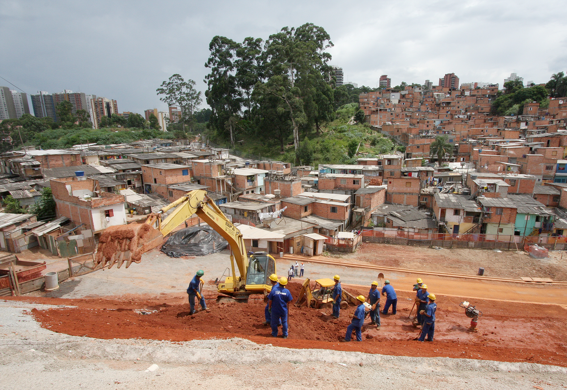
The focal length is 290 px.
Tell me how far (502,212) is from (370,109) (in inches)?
1822

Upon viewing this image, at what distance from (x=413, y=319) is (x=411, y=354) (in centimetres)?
407

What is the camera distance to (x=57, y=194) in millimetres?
22359

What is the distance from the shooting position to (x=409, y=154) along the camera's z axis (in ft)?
162

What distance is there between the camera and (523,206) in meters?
23.4

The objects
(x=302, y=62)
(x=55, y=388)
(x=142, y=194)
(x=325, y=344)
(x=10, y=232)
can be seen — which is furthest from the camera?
(x=302, y=62)

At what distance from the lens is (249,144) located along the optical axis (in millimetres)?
54219

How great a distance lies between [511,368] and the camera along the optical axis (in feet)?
21.0

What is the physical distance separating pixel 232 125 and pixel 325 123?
18433 millimetres

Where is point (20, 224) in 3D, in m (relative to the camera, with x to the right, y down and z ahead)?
(-18.73, 2.08, 20.56)

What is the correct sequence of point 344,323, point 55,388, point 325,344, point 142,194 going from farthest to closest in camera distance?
point 142,194, point 344,323, point 325,344, point 55,388

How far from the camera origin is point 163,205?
2667cm

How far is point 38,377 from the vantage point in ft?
17.5

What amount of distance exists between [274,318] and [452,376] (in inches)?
165

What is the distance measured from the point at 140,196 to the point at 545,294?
100.0 ft

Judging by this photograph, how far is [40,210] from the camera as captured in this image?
22.9 m

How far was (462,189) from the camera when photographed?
31297 millimetres

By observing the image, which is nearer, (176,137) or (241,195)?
(241,195)

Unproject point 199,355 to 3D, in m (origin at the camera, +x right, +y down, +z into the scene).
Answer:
(-1.82, 3.47, 6.24)

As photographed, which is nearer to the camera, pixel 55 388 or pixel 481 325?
pixel 55 388

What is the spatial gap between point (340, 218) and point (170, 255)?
529 inches

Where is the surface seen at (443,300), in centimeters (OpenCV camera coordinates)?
(730, 482, 1316)

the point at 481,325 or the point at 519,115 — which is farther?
the point at 519,115
